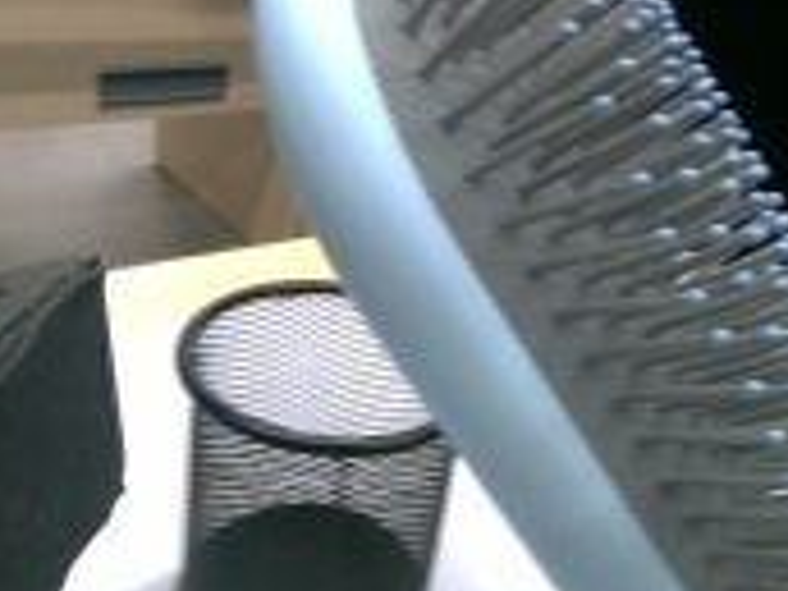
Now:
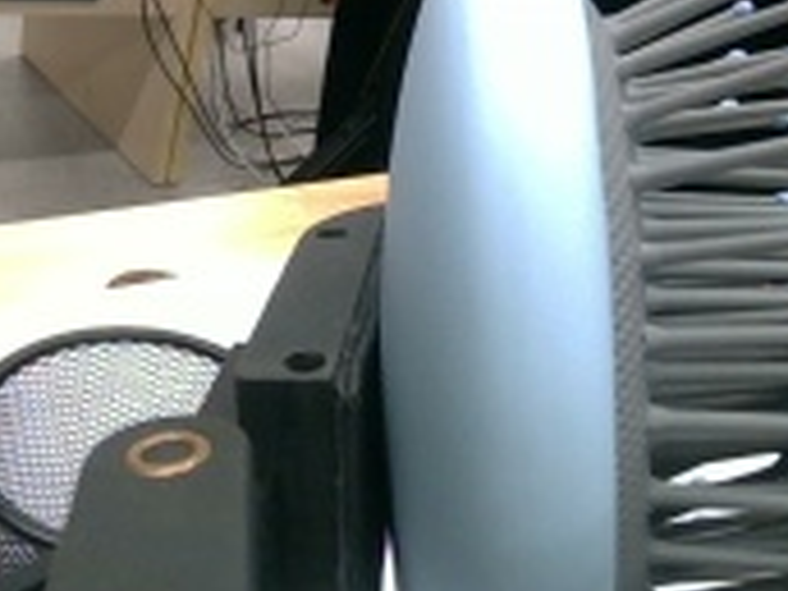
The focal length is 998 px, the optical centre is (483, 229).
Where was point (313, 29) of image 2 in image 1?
hidden
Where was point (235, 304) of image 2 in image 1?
hidden
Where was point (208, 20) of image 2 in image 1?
hidden
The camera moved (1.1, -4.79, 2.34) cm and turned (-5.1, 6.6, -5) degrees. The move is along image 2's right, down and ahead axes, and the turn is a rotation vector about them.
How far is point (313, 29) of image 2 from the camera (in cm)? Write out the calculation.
Match in image 1: hidden, so can't triangulate
Estimated depth ≈ 194.2 cm
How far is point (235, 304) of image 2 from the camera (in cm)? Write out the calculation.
Match in image 1: hidden, so can't triangulate
Estimated depth ≈ 49.4 cm
